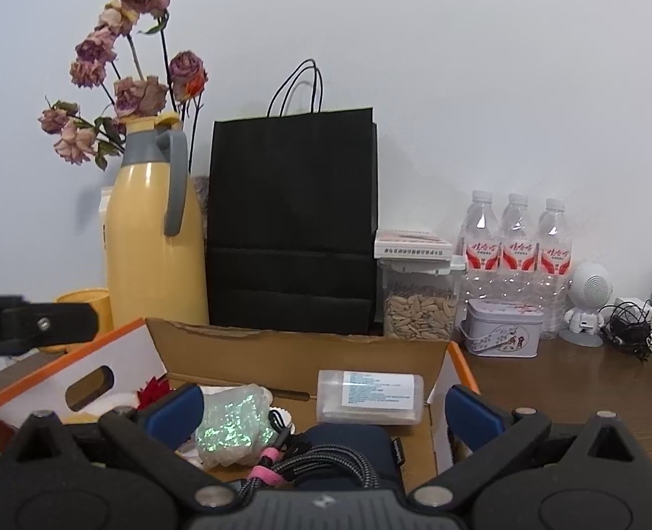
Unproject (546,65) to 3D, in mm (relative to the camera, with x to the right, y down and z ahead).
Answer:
(383, -360, 503)

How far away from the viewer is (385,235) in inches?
20.36

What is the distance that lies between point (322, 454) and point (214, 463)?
7.8 cm

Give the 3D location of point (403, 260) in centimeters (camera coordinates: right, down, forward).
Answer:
(9.8, -0.6, 46.7)

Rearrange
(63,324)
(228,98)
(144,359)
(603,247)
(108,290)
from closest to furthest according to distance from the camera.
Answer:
1. (63,324)
2. (144,359)
3. (108,290)
4. (603,247)
5. (228,98)

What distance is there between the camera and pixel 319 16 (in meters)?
0.572

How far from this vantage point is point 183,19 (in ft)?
2.040

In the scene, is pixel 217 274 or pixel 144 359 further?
pixel 217 274

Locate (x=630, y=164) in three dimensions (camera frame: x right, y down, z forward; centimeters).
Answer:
(55.0, -19.9, 49.2)

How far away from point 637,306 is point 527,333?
0.237 metres

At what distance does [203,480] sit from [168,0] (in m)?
0.523

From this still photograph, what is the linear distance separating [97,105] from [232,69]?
360 mm

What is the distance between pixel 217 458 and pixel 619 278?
692 mm

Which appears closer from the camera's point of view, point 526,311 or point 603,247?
point 526,311

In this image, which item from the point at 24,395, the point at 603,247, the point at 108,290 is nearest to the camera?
the point at 24,395

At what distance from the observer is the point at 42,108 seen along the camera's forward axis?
2.413 feet

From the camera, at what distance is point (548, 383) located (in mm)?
377

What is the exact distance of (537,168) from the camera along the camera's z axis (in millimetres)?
539

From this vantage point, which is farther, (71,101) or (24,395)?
(71,101)

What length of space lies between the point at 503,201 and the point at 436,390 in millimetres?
377

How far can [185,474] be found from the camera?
0.058 metres

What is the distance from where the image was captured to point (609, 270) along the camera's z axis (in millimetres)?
530

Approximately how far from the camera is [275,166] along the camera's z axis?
0.528 meters
